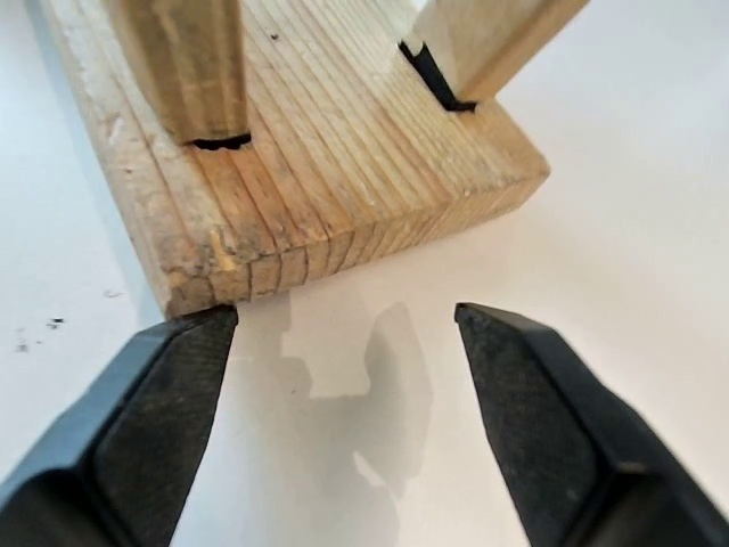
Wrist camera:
[request] What's the extra depth of pixel (420, 45) beyond pixel (228, 55)?
Options: 64 mm | 106 mm
[reply] 64 mm
[request] Range to pixel (291, 62)?
Options: 297 mm | 192 mm | 124 mm | 460 mm
[reply] 124 mm
[request] From where this photo was taken, how far away is pixel (245, 517)?
Options: 91 mm | 47 mm | 175 mm | 335 mm
[reply] 91 mm
[request] From the camera's viewpoint, is pixel (480, 365) closer in than pixel (164, 497)?
Options: No | Yes
[reply] No
